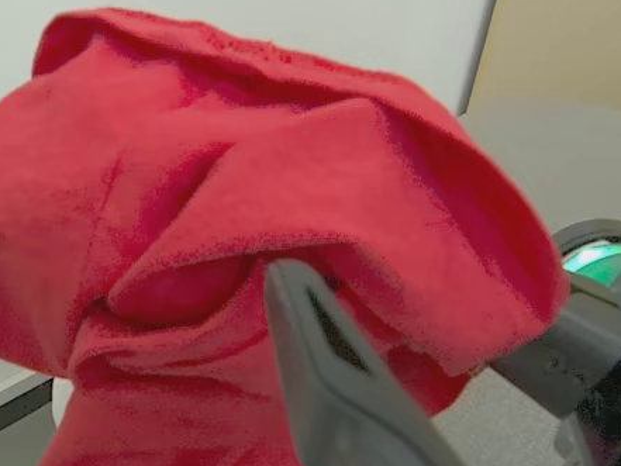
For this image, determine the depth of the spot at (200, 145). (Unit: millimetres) 139
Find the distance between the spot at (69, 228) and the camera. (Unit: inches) 5.3
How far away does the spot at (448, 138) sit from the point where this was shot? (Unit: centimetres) 14.9
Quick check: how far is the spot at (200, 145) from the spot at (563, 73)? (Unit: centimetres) 160.1
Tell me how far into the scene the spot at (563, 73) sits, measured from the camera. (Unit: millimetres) 1617
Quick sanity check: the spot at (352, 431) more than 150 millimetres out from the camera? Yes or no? No
